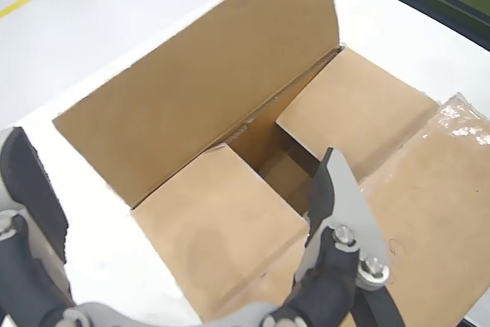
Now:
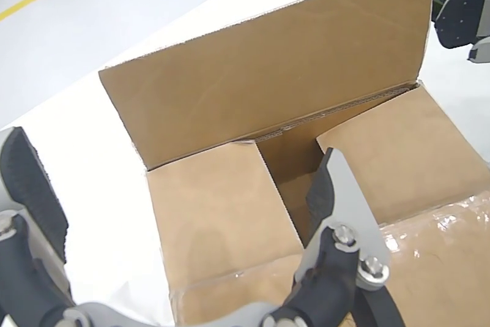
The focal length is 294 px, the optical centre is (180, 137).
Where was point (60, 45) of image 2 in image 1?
[60, 43]
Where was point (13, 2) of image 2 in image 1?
[12, 0]
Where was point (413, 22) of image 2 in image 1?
moved
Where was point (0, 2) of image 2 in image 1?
out of view
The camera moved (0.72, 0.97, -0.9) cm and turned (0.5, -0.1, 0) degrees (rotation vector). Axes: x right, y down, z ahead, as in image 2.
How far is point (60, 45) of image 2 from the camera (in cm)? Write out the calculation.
In image 1: (60, 43)
Lens distortion: small
Without the rotation = (60, 43) rotated by (-0.5, 0.1, 0) degrees = (61, 46)
Shift in x = 61 - 60 = 1 px, too small to triangulate
Estimated depth ≈ 181.4 cm
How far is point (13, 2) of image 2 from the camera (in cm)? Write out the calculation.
In image 1: (12, 0)
Lens distortion: too large to triangulate
Estimated depth ≈ 220.1 cm
